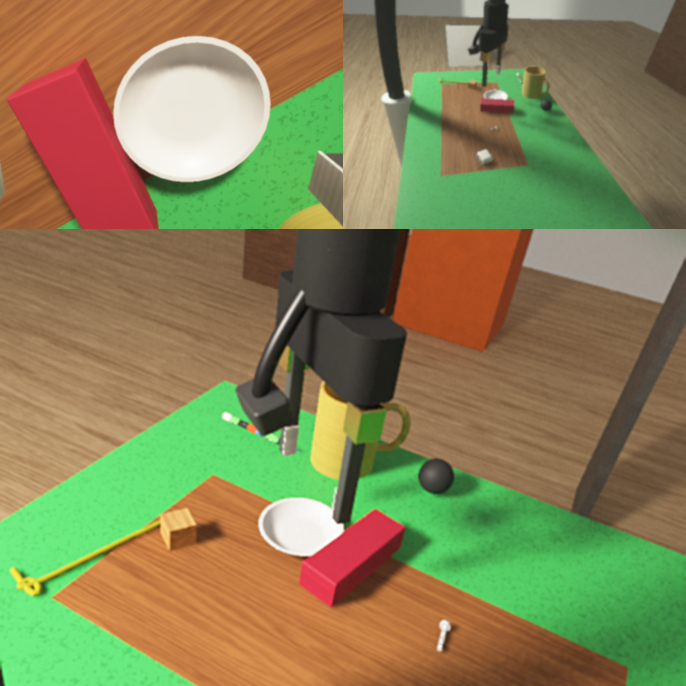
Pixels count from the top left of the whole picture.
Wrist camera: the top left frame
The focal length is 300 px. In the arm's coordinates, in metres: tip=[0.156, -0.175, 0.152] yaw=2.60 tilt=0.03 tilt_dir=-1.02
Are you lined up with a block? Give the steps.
Block: at (87, 159)
Going straight down, the gripper lands at: (147, 92)
Error right in the image ≈ -0.033 m
Error up in the image ≈ -0.029 m
Image right, in the arm's axes = (cos(yaw), sin(yaw)) = (cos(2.60), sin(2.60)) = (-0.857, 0.516)
Image up, in the arm's axes = (-sin(yaw), cos(yaw)) = (-0.516, -0.857)
Move = error right · image right + error up · image up = -0.033 · (-0.857, 0.516) + (-0.029) · (-0.516, -0.857) = (0.043, 0.008) m
Target = tip + move = (0.156, -0.175) + (0.043, 0.008) = (0.199, -0.167) m
Length of the move = √(0.043² + 0.008²) = 0.044 m
Lined up (within 0.02 m)? 0.044 ≥ 0.02, so no
